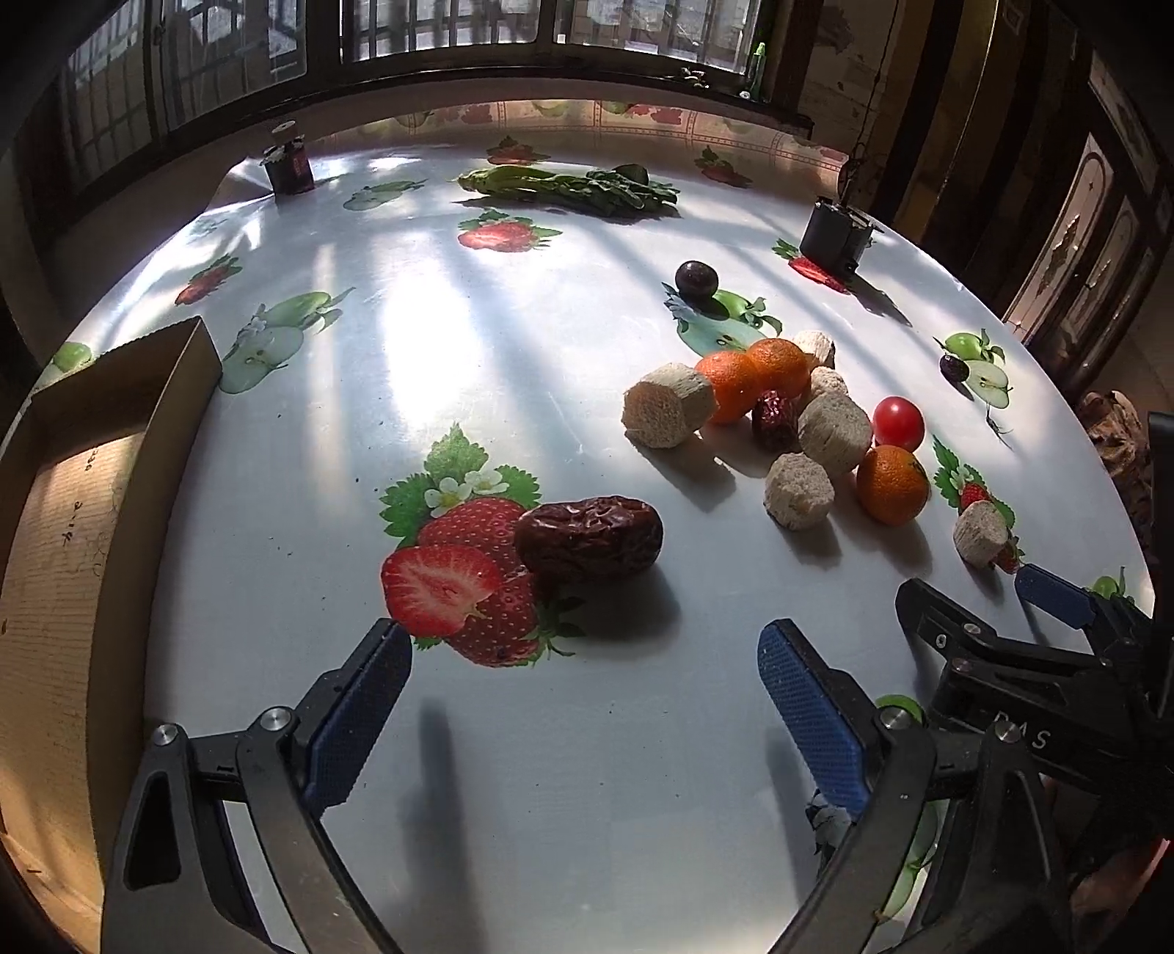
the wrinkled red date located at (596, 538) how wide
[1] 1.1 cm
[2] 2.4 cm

2

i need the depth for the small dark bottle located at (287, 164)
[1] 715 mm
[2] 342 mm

2

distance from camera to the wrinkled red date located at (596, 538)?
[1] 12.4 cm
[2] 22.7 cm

1

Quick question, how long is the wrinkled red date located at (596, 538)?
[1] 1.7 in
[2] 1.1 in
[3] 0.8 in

1

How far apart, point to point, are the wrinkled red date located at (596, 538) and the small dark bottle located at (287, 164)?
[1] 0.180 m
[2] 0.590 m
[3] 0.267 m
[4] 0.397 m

2

